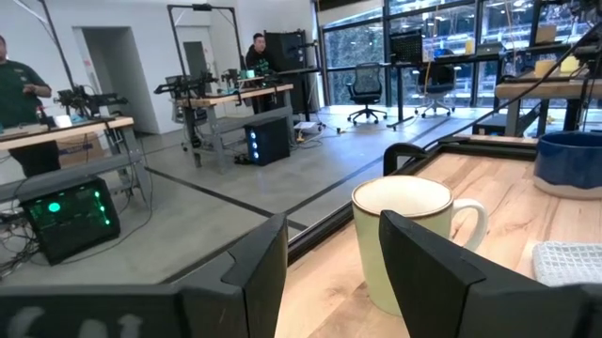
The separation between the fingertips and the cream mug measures 19.8 centimetres.
